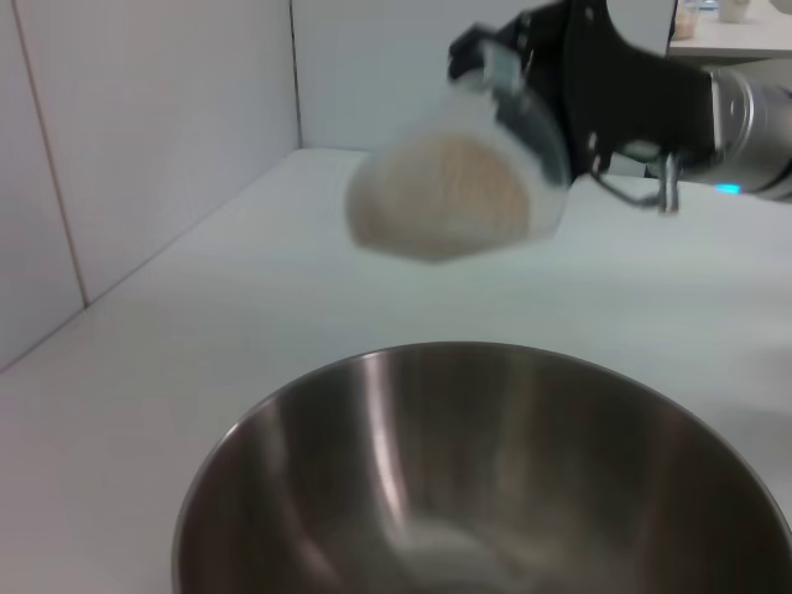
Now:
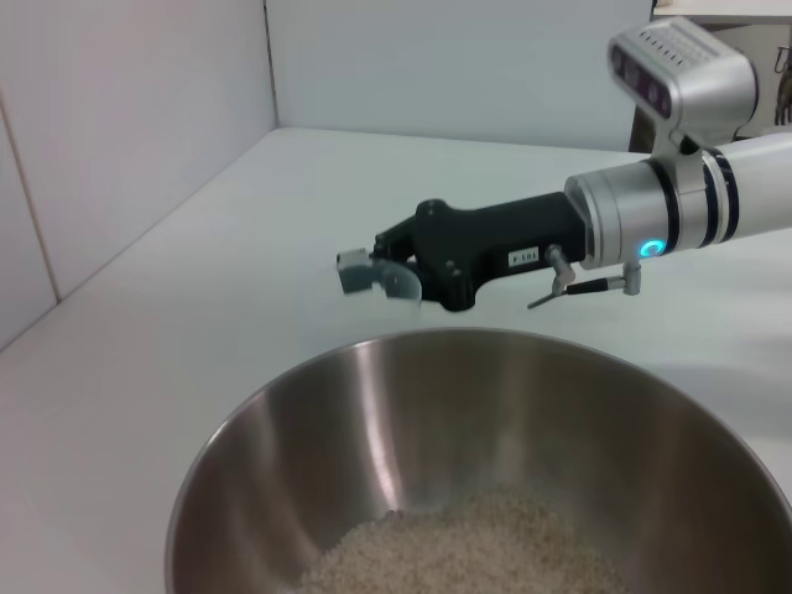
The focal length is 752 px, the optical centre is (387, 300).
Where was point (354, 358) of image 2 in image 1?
[363, 368]
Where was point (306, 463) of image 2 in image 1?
[312, 469]
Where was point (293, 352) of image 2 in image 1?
[306, 363]
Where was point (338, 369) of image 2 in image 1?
[347, 379]
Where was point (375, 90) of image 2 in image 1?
[397, 112]
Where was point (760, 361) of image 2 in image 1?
[765, 388]
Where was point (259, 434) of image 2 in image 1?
[268, 439]
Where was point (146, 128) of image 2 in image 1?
[174, 143]
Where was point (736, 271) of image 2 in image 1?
[746, 298]
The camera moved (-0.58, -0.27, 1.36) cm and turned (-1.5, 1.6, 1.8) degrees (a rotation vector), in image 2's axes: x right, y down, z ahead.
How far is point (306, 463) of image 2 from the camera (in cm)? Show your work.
Same point in image 1: (312, 469)
Lens distortion: small
With the camera's turn undone = (312, 469) rotated by (1.5, -1.6, -1.8) degrees = (296, 452)
Shift in y = 452 − 463 = -11 px
Pixels from centre = 452 − 300 = 152 px
Depth = (focal length × move down − pixels from centre × move ahead) ÷ shift = (752 × (-0.27) − 152 × 1.36) ÷ (-11) = (-203.04 − 206.72) ÷ (-11) = -409.76 ÷ (-11) = 37.3 cm
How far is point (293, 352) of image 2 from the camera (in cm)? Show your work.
Same point in image 1: (306, 363)
Lens distortion: small
With the camera's turn undone = (306, 363) rotated by (1.5, -1.6, -1.8) degrees = (287, 346)
Shift in x = 287 − 293 = -6 px, too small to triangulate
Estimated depth ≈ 50.1 cm
